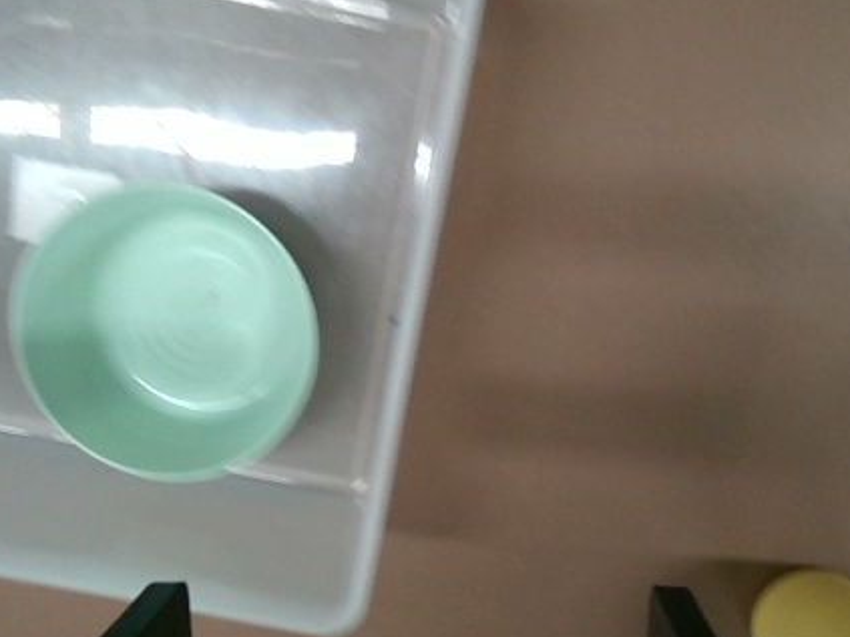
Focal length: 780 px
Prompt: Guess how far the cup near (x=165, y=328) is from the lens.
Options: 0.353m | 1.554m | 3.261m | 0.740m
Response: 0.353m

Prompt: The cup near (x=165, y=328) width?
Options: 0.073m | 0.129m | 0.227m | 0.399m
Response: 0.129m

